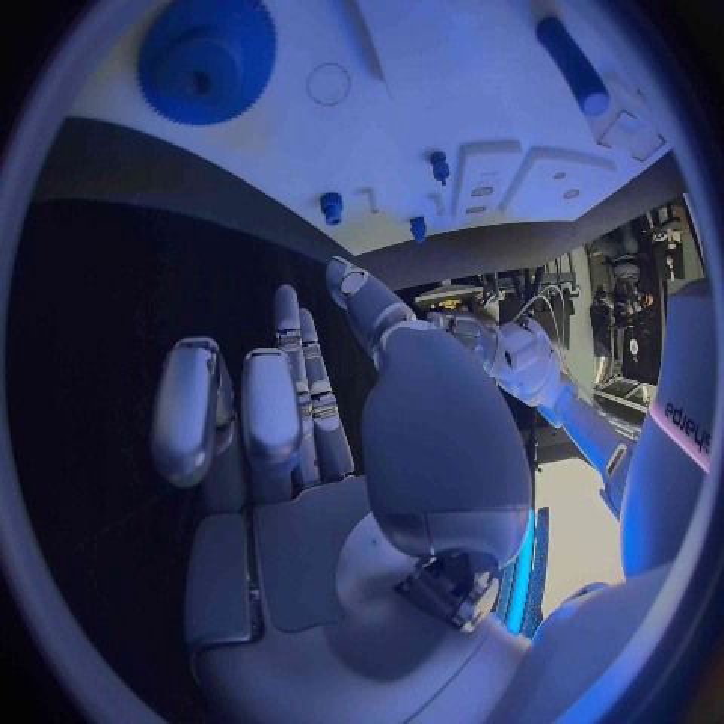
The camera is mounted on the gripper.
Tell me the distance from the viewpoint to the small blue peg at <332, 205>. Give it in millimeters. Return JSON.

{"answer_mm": 164}

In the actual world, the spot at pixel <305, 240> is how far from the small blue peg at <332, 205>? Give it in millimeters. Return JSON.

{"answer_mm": 110}

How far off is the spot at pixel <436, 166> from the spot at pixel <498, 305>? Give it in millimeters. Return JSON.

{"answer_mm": 1611}

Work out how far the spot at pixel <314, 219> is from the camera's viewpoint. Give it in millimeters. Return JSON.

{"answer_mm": 199}

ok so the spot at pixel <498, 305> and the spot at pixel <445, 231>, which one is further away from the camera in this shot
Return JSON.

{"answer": "spot at pixel <498, 305>"}

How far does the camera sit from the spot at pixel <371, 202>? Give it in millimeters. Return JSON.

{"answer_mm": 170}

